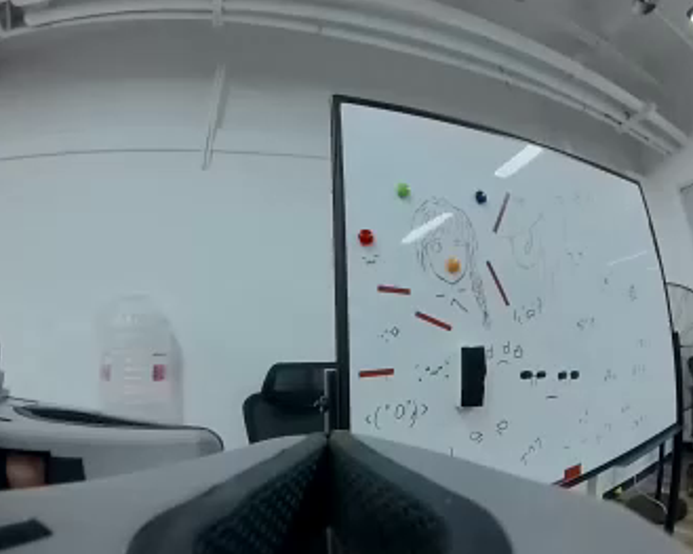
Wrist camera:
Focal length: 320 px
The range from the camera to pixel (129, 97) is 1.45 m.
The range from the camera to pixel (601, 123) is 2.41 m.
The range from the camera to pixel (85, 295) is 1.18 m.
